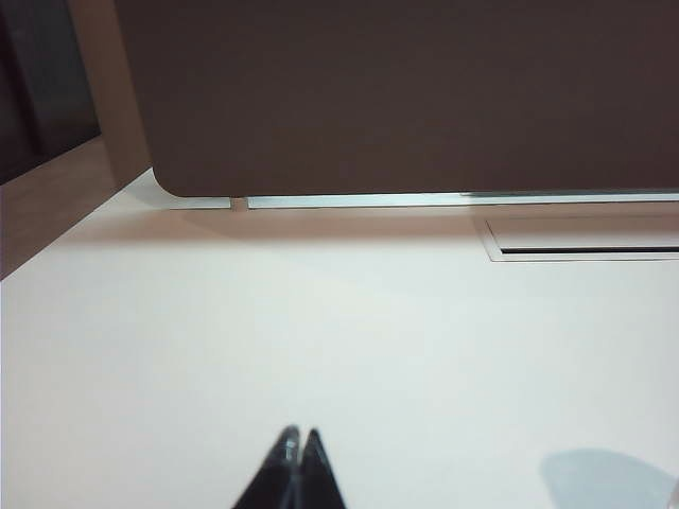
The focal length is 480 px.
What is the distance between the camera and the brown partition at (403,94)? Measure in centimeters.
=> 54.7 centimeters
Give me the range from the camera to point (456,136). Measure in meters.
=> 0.571 meters
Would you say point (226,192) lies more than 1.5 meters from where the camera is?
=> Nope
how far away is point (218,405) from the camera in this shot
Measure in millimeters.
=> 330 millimeters
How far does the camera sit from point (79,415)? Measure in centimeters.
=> 32.7 centimeters
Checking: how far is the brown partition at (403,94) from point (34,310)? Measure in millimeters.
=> 435 millimeters
